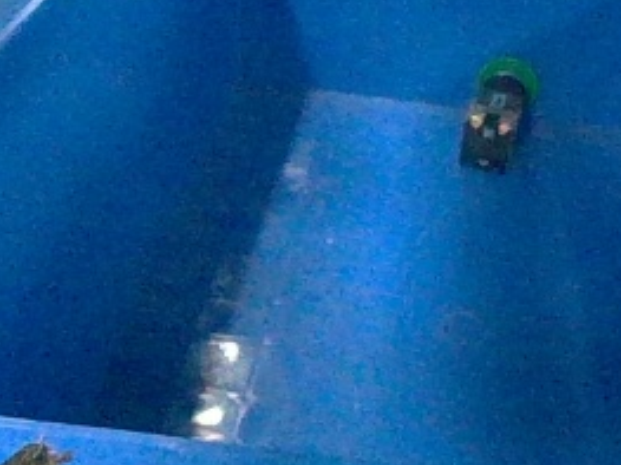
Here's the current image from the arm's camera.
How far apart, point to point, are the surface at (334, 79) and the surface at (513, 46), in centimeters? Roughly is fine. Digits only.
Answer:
12
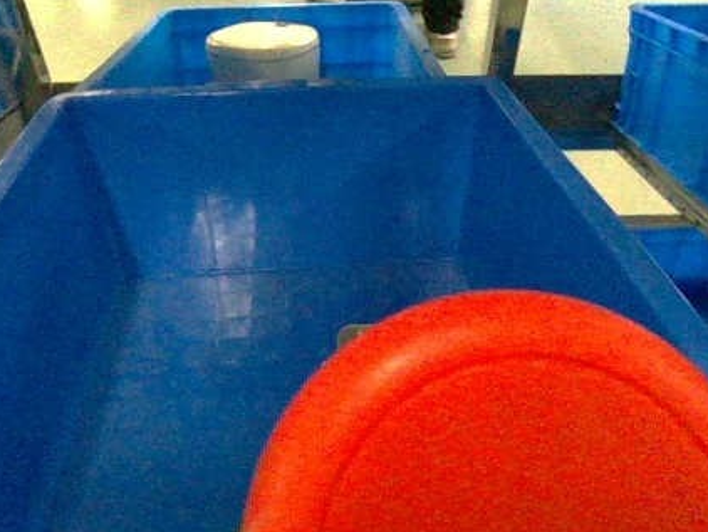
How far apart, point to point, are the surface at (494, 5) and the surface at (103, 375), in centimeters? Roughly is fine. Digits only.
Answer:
69
